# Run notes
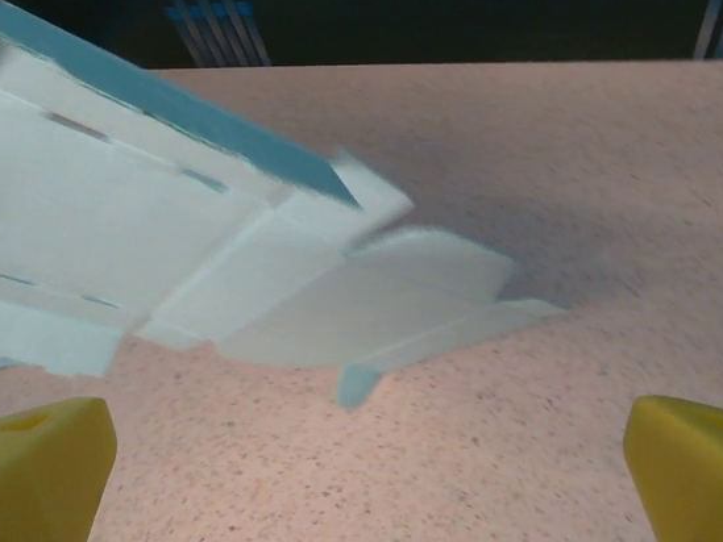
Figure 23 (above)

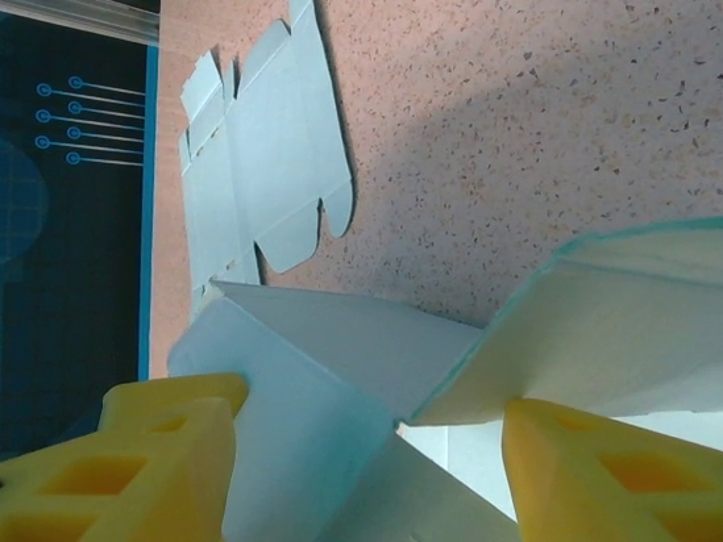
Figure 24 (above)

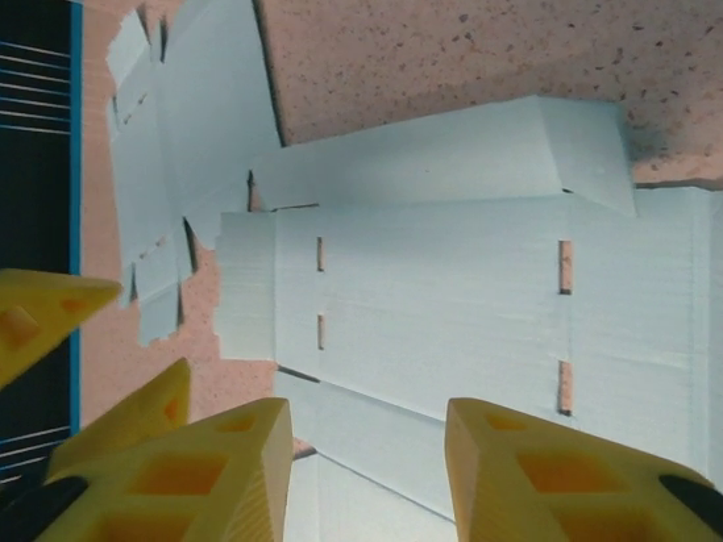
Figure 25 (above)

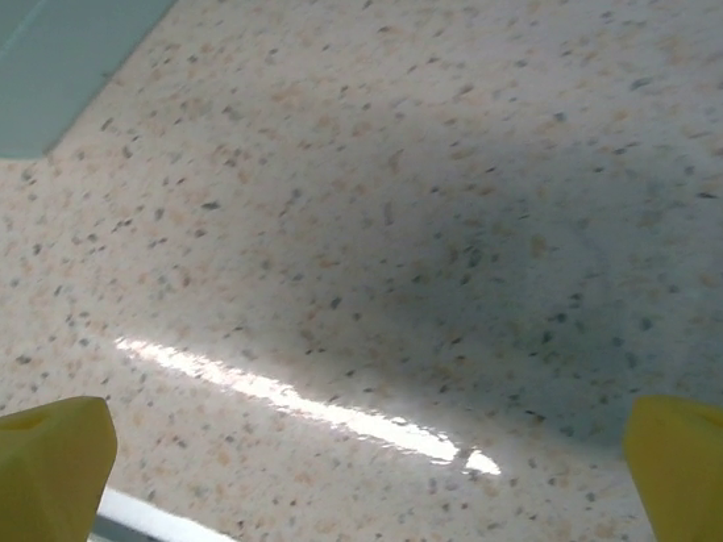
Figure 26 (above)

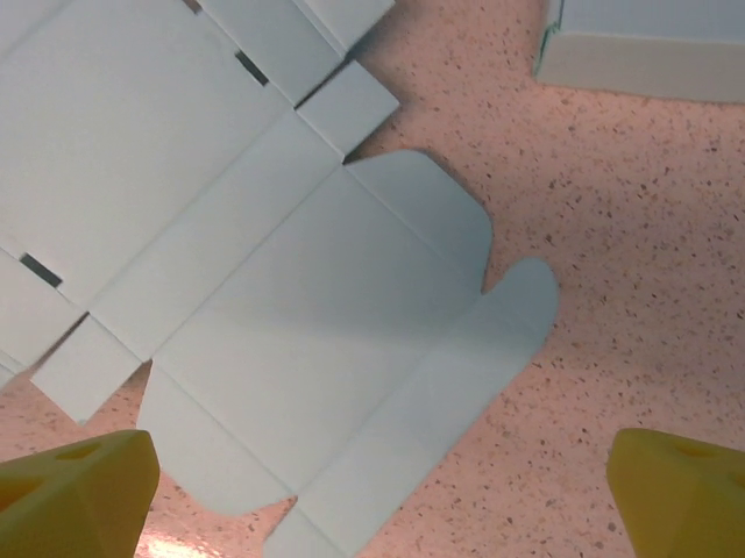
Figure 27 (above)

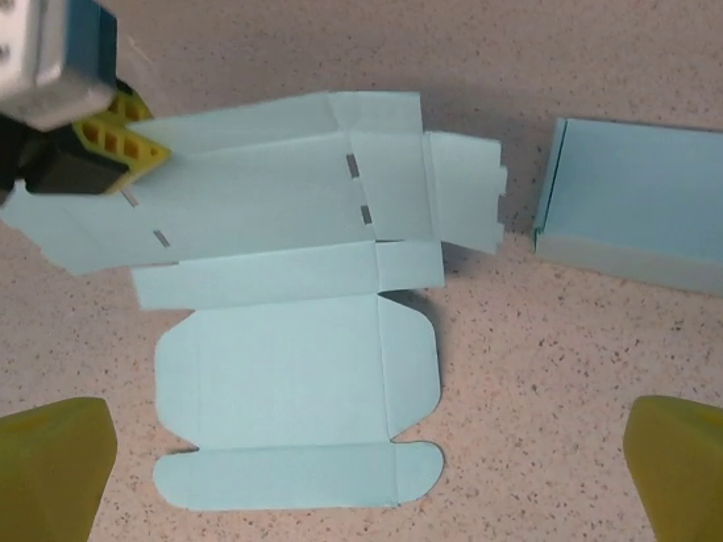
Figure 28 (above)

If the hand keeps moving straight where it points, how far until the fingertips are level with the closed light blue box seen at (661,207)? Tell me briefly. 9.6in.
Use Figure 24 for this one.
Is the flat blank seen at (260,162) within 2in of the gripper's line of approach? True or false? False
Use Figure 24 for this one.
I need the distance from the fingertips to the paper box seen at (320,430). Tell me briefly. About 0.8in from the paper box seen at (320,430).
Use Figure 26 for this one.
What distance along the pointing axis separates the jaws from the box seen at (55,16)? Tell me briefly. Close to 2.8in.
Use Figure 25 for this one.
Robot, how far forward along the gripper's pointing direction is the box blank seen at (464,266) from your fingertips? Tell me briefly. The box blank seen at (464,266): 5.0in.
